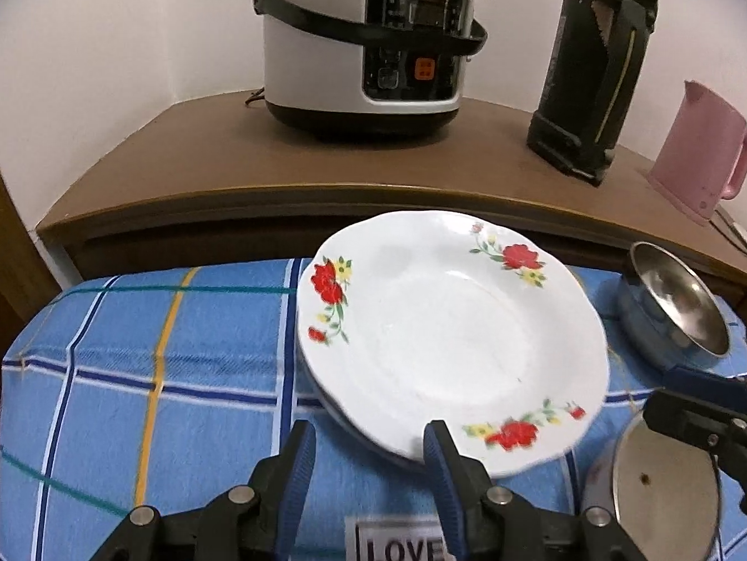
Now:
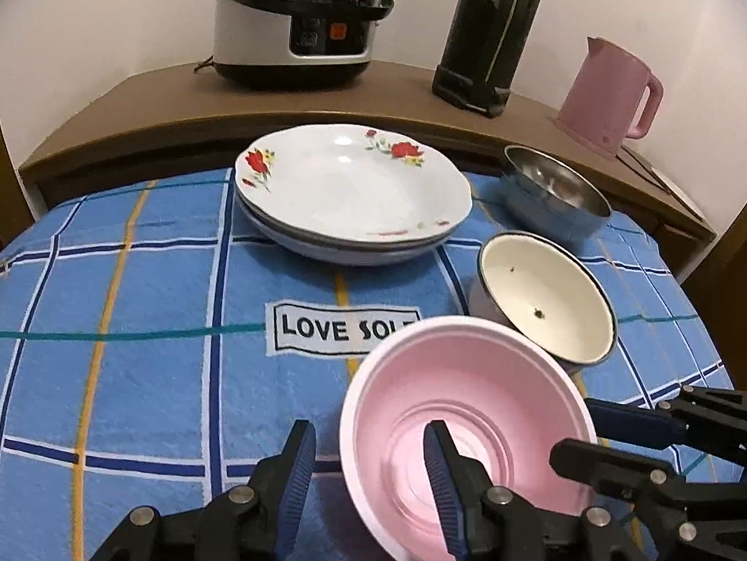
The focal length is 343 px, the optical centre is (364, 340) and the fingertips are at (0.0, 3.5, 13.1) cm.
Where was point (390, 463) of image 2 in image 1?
out of view
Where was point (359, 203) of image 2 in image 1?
[466, 354]
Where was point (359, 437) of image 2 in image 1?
out of view
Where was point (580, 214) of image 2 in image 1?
[703, 353]
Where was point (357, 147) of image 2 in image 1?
[459, 249]
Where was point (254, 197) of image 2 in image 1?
[323, 362]
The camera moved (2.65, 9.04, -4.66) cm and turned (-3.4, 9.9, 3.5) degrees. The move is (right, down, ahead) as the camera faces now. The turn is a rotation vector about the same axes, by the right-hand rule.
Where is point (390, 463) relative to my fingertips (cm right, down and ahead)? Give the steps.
Same point in image 1: out of view, so can't triangulate
Depth: about 14.1 cm
Right of the camera: about 1.1 cm
Down from the camera: about 5.3 cm
Offset = (right, down, depth) - fingertips = (1.1, 5.3, 14.1) - (0.0, 3.5, 13.1) = (1.1, 1.8, 1.0) cm
Is that point where the fingertips would close? no
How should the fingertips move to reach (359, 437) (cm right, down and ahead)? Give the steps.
Same point in image 1: out of view, so can't triangulate
Depth: about 11.8 cm
Right of the camera = (x - centre x) * depth / focal length = (359 - 364) * 11.8 / 343 = -0.2 cm
Down from the camera = (y - centre y) * depth / focal length = (437 - 340) * 11.8 / 343 = 3.3 cm
Offset = (right, down, depth) - fingertips = (-0.2, 3.3, 11.8) - (0.0, 3.5, 13.1) = (-0.2, -0.2, -1.3) cm
Is that point where the fingertips would close? yes
